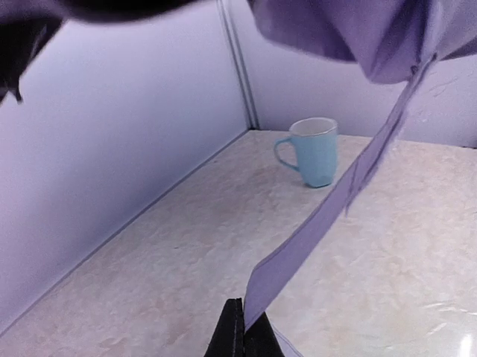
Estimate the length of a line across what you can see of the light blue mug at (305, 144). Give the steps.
Real span ≈ 12.2 cm
Edges: (305, 119), (305, 184)
Span in pixels = 184 − 119 = 65 px
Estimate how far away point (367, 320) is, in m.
0.24
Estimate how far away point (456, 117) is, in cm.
48.9
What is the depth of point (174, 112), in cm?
62.5
